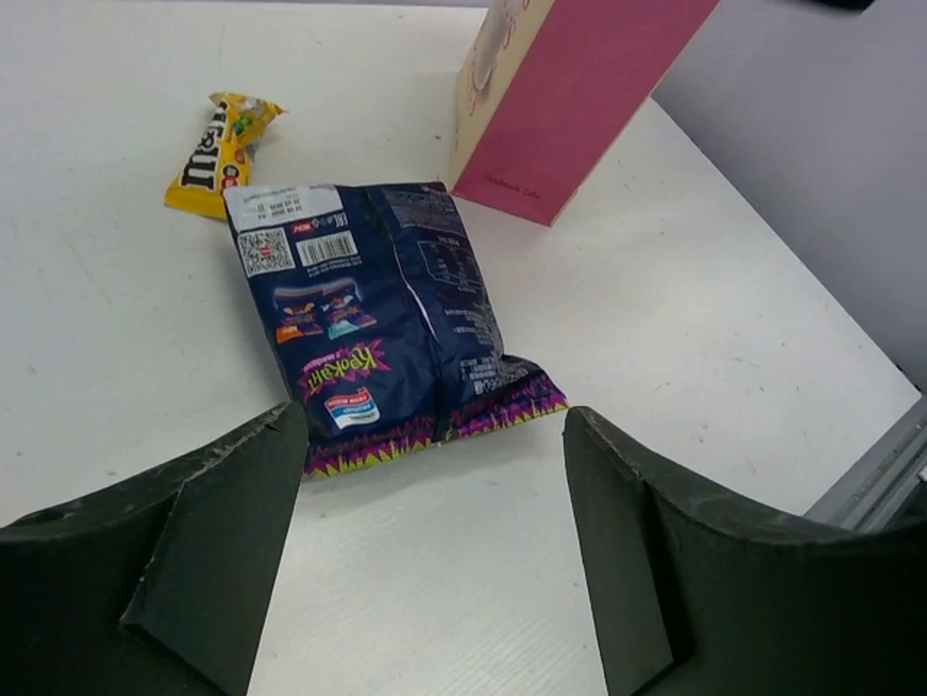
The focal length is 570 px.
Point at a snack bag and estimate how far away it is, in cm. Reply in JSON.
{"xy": [384, 321], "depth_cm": 35.7}
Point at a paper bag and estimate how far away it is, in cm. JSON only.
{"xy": [572, 87], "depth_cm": 44.5}
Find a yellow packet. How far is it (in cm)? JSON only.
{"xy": [222, 138], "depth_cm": 42.6}
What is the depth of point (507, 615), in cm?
35.8
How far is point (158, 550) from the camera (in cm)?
7.8
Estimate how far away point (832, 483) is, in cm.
52.0
